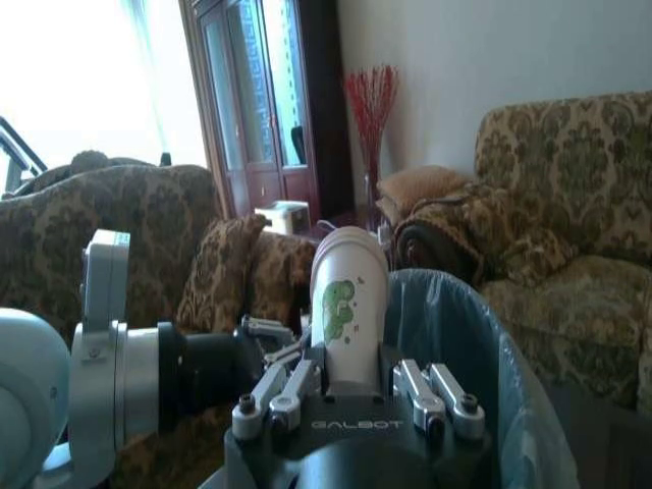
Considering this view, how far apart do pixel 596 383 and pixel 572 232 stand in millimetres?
680

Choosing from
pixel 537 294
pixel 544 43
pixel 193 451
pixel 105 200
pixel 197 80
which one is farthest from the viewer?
pixel 197 80

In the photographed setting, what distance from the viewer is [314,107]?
258.0cm

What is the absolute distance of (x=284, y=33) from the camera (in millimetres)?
2556

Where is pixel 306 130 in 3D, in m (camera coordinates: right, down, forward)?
(-0.189, -0.701, 2.612)

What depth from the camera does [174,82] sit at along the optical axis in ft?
11.484

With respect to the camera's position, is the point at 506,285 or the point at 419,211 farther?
the point at 419,211

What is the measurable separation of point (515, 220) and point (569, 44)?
0.860 m

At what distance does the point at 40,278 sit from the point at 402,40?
2315 millimetres

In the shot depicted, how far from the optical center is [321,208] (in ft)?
8.962

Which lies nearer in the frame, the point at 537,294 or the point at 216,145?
the point at 537,294

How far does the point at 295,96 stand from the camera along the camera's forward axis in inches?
102.96

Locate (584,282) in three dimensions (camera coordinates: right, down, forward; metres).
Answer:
(0.978, 0.096, 1.267)

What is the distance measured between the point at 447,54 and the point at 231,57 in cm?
203.4

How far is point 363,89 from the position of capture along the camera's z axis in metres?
2.444

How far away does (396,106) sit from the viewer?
2509 millimetres

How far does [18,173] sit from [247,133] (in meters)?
1.722

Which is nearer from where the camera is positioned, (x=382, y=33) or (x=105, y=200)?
(x=105, y=200)

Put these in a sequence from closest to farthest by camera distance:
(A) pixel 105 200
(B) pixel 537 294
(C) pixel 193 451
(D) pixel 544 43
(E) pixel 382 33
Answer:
(C) pixel 193 451, (B) pixel 537 294, (A) pixel 105 200, (D) pixel 544 43, (E) pixel 382 33

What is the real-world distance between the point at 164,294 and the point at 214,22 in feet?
8.240

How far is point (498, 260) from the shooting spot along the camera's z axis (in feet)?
4.646

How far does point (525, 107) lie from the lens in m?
1.686

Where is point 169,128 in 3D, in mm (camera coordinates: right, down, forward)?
(-1703, -959, 3496)
